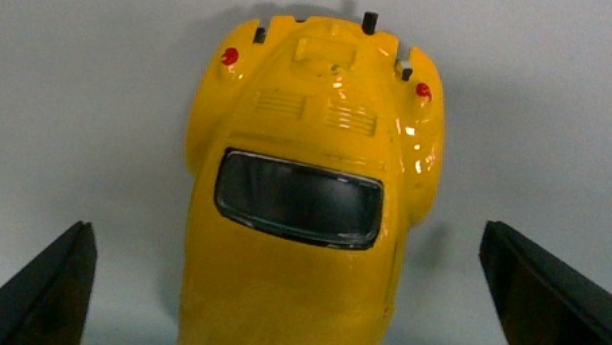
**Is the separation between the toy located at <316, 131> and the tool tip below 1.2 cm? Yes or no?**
no

